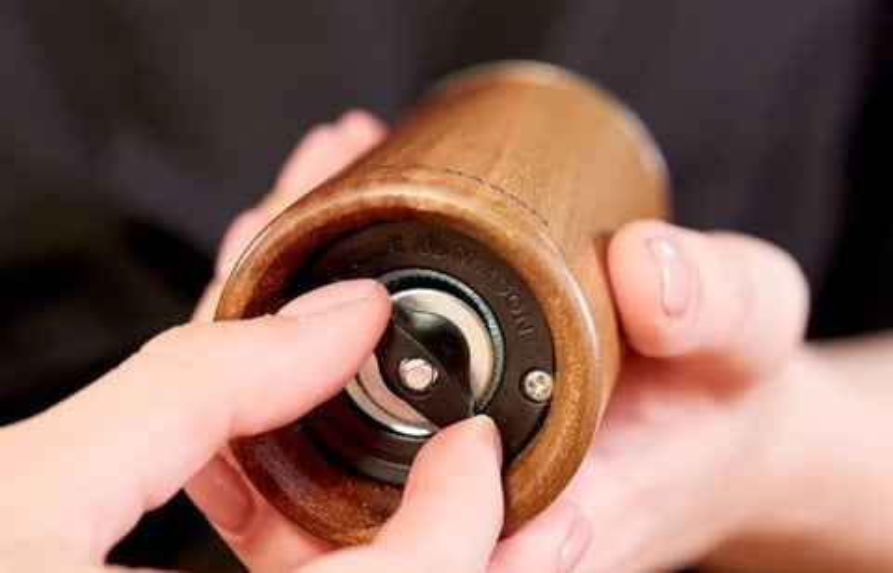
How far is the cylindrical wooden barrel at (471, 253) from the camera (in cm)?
31.5
